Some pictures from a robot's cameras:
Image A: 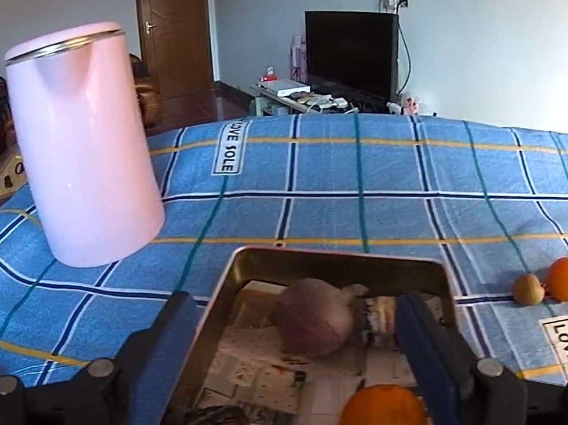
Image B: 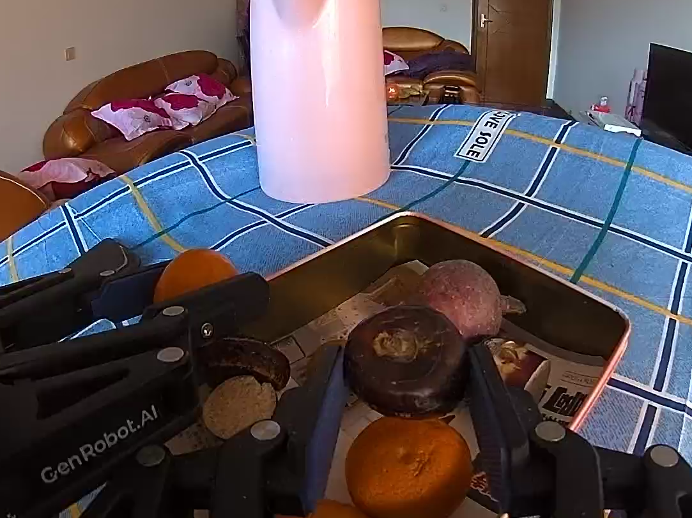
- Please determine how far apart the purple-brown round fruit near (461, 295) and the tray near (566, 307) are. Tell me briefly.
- ~2 inches
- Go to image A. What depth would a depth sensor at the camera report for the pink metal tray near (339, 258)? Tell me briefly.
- Maybe 9 inches.
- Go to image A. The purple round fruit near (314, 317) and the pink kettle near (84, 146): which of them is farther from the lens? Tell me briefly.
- The more distant is the pink kettle.
